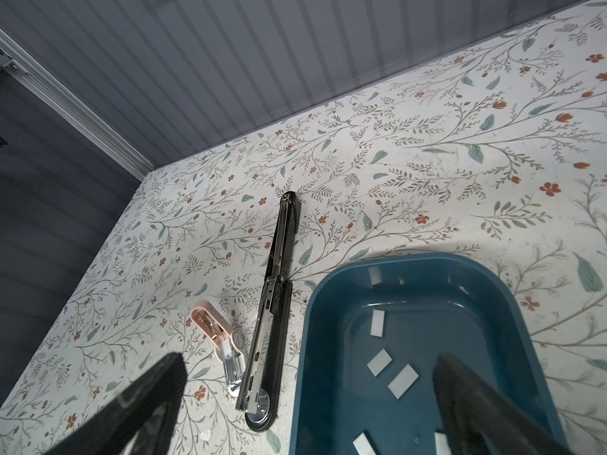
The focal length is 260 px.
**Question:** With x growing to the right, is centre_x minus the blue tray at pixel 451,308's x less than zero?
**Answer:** yes

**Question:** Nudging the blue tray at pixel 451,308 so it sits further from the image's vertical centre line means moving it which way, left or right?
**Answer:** right

